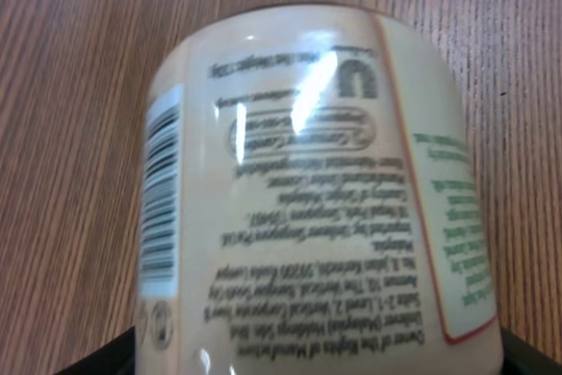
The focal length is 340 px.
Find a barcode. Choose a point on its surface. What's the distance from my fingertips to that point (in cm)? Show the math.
Where the fingertips would meet: pixel (318, 311), depth ≈ 9.5 cm
Barcode: pixel (159, 255), depth ≈ 5.8 cm
Ahead = object depth − fingertip depth = 5.8 − 9.5 = -3.7 cm
Right of the fingertips ≈ -2.7 cm
Down from the fingertips ≈ -2.3 cm
Total distance = √(ahead² + right² + down²) = √((-3.7)² + (-2.7)² + (-2.3)²) = 5.1 cm
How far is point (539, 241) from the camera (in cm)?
10.1
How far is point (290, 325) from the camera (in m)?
0.049
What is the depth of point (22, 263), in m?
0.117
